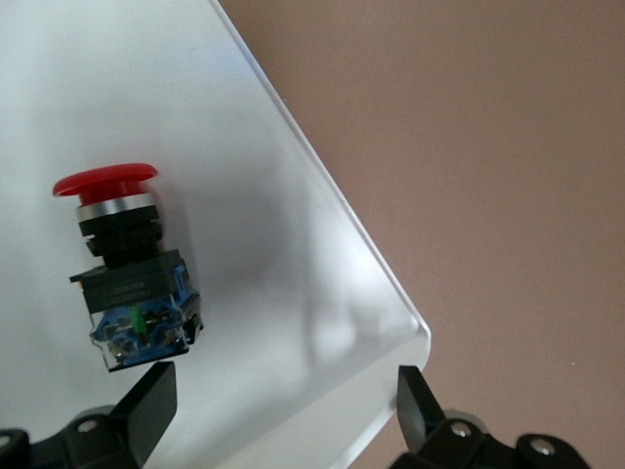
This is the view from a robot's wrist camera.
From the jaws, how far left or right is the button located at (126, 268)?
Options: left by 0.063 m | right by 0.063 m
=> left by 0.063 m
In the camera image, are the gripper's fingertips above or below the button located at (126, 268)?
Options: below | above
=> below
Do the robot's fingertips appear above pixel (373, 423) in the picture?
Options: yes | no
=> yes
